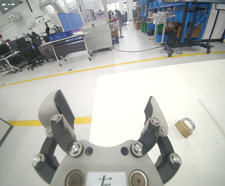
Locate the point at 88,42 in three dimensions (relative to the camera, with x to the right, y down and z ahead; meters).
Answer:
(-0.720, -1.735, 2.839)

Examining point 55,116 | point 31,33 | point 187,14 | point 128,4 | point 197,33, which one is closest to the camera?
point 55,116

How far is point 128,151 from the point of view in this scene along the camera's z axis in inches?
2.32

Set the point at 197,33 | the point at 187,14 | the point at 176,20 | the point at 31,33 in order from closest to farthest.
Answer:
the point at 187,14 < the point at 197,33 < the point at 176,20 < the point at 31,33

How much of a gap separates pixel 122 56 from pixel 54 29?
8.893 feet

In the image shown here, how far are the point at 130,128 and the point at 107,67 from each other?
6.525 feet

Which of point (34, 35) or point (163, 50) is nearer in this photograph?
point (163, 50)

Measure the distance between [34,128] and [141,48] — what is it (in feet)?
10.81

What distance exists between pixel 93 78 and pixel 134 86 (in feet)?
5.13

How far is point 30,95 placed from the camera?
6.217 feet

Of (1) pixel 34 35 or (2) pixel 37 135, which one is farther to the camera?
(1) pixel 34 35

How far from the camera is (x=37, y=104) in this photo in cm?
161.9

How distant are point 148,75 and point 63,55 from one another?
369.7cm

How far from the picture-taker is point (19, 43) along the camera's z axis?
2728 mm

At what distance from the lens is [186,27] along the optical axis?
2.01 meters

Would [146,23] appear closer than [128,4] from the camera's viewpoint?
Yes

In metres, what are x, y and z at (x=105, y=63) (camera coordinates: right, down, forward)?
(-0.096, -0.809, 2.327)

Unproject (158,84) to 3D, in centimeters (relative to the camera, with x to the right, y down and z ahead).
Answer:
(23.3, -4.3, 39.7)

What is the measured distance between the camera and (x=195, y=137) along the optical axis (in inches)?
8.84

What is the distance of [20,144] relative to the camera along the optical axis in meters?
1.04

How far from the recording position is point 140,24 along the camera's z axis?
4898mm

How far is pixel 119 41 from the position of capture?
383.8 cm

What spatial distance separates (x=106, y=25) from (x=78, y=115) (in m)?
2.77
